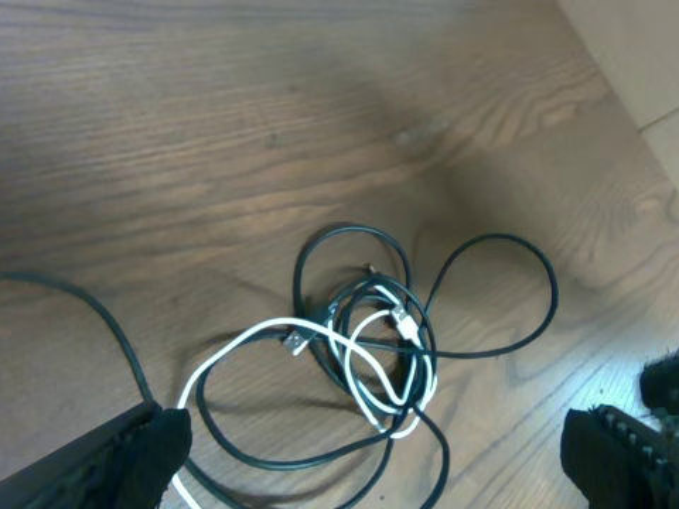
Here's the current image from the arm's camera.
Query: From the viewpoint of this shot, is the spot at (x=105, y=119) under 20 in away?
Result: yes
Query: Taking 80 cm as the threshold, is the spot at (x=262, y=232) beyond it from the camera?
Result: no
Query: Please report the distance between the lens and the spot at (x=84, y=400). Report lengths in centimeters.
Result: 26.9
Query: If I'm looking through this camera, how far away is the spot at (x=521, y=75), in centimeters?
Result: 62.8
